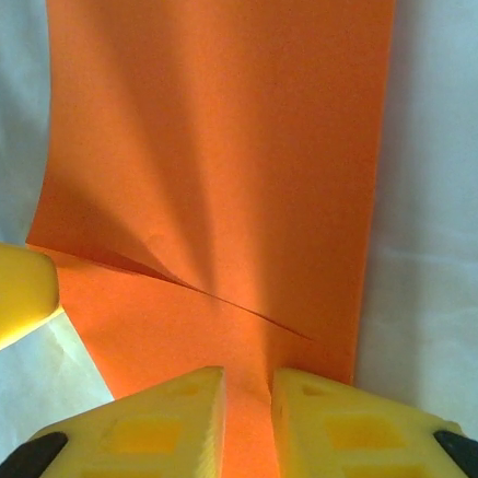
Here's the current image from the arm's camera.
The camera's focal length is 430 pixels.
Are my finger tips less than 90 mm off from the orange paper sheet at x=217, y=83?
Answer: Yes.
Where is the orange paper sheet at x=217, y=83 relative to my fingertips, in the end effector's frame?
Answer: Left 8 mm, up 60 mm and forward 27 mm.
